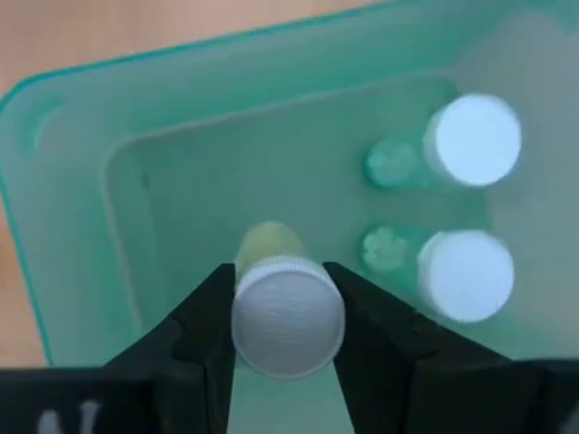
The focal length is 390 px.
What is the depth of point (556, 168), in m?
0.17
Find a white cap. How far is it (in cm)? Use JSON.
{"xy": [284, 320], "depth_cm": 8.1}
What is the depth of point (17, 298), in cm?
16.0
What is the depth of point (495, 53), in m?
0.17
